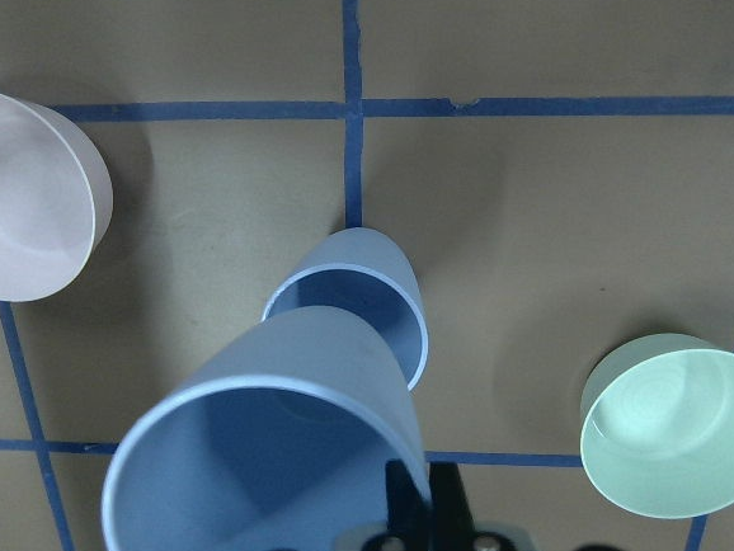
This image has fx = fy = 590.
dist the surface at (373, 267) to the surface at (412, 202): 10.1 centimeters
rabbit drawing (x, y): not in view
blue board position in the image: not in view
the surface at (602, 132) distance from lens: 32.5 centimeters
the held cup located at (263, 477) distance to camera: 20.7 centimeters
